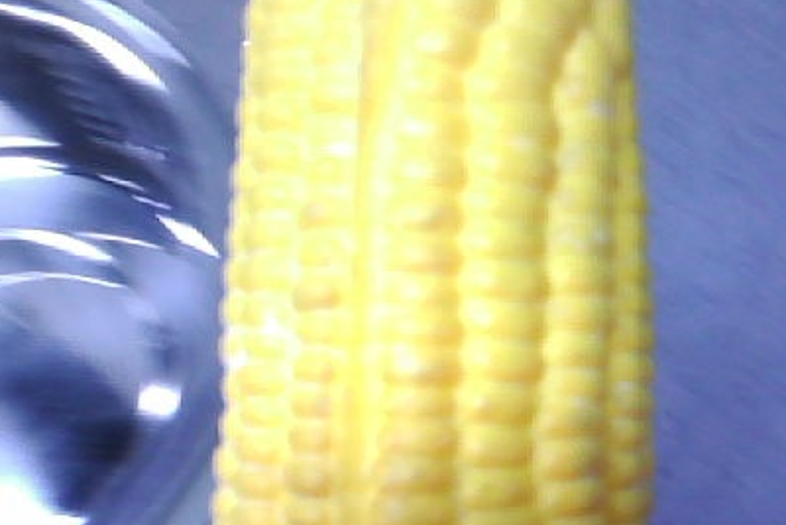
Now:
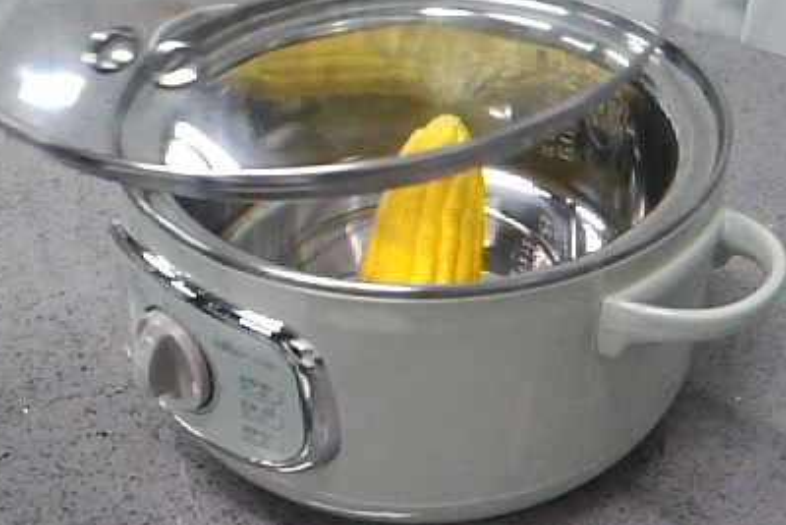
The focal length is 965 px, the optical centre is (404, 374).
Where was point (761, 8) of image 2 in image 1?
out of view
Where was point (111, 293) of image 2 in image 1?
out of view
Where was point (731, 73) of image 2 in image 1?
out of view
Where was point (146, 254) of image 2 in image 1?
out of view
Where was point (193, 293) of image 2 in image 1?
out of view
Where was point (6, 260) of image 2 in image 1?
out of view
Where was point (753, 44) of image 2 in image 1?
out of view
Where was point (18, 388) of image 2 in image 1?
out of view
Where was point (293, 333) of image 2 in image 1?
out of view
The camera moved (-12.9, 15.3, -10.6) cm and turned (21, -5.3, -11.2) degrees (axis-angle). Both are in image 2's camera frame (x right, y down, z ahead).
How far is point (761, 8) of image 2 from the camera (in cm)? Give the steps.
Match in image 1: out of view, so can't triangulate
Depth by eye: about 68.3 cm
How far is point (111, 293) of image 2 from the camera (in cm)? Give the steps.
Match in image 1: out of view, so can't triangulate
Depth by eye: about 50.9 cm
